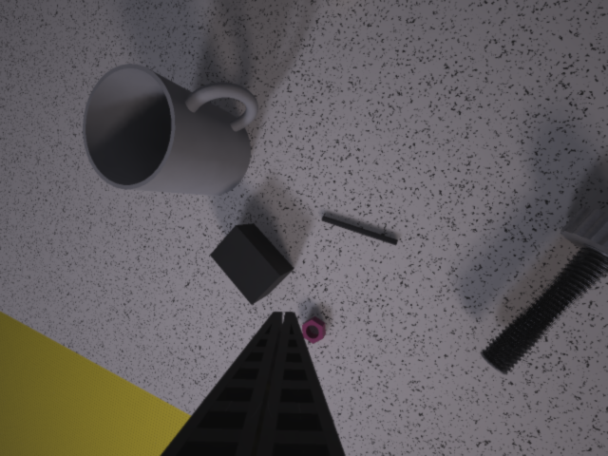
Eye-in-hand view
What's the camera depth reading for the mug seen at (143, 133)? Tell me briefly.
Somewhere near 27cm.
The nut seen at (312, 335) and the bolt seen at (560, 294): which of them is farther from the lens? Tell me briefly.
The farther one is the nut.
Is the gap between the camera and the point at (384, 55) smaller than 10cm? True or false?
false
